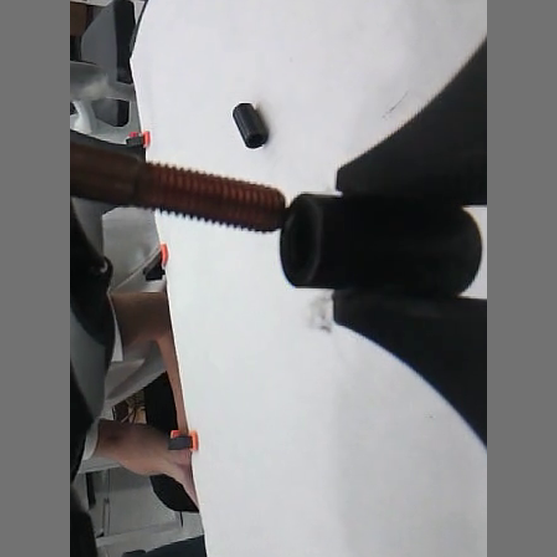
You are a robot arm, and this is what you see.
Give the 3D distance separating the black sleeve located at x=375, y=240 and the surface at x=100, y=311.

84mm

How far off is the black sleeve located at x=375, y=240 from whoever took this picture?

103mm

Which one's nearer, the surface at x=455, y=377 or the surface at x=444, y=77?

the surface at x=455, y=377

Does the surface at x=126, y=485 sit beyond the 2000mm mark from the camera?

yes

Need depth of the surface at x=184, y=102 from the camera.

583mm

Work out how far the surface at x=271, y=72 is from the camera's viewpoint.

430mm

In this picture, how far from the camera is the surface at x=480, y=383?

73mm

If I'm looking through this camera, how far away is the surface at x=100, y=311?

157mm

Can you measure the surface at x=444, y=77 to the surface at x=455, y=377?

242mm

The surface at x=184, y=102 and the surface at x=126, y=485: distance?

2919mm

